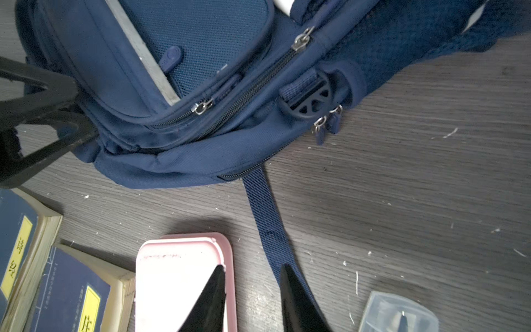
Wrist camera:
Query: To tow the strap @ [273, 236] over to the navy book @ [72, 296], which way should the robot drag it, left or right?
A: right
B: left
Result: B
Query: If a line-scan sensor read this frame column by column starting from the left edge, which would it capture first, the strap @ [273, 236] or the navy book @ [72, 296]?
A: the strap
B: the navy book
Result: B
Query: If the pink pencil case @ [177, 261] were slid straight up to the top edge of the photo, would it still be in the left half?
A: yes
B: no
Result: A
